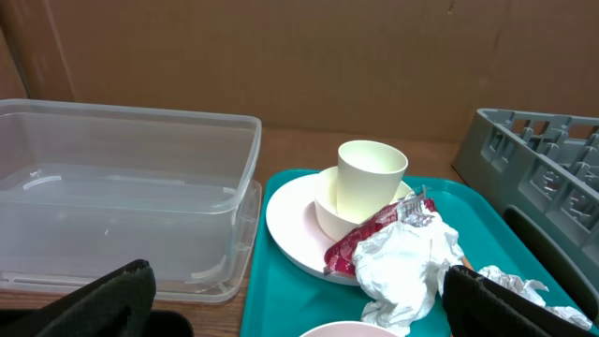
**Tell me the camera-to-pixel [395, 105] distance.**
Approximately 59.0 centimeters.

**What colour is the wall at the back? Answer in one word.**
Brown

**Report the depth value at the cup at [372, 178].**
The depth is 30.2 centimeters.

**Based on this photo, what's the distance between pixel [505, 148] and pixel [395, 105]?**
Best guess: 22.3 centimeters.

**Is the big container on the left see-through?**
Yes, the container on the left is see-through.

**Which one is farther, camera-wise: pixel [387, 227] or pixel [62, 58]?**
My answer is pixel [62, 58].

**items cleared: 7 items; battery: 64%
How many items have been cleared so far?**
7 items have been cleared so far.

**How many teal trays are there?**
One tray

